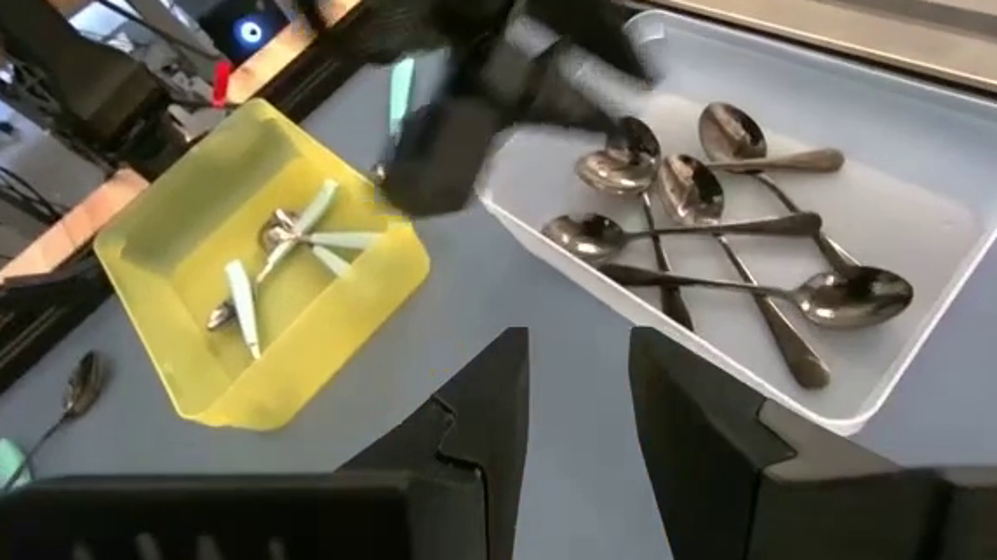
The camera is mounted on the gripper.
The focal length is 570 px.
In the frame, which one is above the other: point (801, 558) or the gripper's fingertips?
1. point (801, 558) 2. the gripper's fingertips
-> 2
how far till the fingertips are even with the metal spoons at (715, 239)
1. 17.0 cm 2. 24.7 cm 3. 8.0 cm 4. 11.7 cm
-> 2
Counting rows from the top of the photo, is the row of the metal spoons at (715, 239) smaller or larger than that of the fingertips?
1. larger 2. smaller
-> 2
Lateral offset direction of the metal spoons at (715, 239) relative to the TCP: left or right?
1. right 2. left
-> 1
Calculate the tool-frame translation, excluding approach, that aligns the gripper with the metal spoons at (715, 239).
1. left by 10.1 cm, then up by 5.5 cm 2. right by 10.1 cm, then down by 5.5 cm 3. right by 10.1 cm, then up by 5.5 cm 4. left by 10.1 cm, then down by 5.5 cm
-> 2
